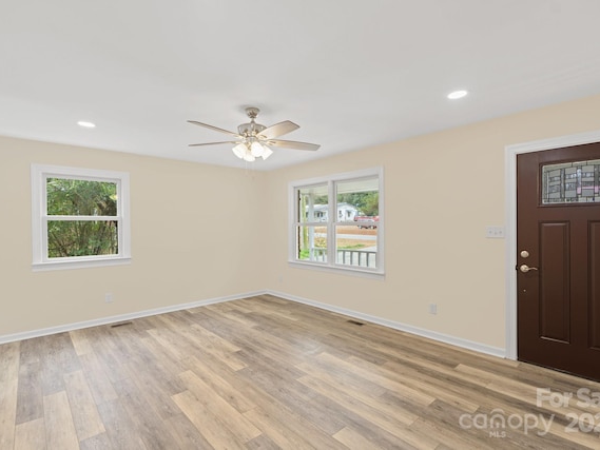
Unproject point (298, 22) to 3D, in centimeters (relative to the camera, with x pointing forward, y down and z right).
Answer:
(162, -109, 0)

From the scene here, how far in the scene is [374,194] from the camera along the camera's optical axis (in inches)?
167

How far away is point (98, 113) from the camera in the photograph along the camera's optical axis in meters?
2.89

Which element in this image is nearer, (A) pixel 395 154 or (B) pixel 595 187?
(B) pixel 595 187

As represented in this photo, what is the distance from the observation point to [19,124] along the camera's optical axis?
3217 mm

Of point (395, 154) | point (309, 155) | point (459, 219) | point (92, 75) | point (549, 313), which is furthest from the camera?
point (309, 155)

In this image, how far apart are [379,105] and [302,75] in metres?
0.89

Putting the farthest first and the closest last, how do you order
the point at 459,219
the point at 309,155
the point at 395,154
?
the point at 309,155 > the point at 395,154 > the point at 459,219

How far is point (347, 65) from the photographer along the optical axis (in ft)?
6.66

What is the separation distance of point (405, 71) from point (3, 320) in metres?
5.01

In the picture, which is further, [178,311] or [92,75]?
[178,311]

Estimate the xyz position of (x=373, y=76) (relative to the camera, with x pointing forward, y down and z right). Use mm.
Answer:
(2168, -1082, 539)

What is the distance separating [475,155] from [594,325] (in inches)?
72.5

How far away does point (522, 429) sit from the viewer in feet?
6.32

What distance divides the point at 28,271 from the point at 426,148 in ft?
16.6

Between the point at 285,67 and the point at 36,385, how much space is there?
10.9ft

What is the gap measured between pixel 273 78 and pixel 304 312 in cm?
345

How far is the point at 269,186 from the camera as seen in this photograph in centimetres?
596

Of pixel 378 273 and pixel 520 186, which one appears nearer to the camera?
pixel 520 186

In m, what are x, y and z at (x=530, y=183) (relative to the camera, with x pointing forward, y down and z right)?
(2.81, -0.39, 2.21)

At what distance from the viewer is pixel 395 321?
387 centimetres

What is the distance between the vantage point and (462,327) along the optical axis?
3258mm

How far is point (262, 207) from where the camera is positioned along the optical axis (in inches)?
235
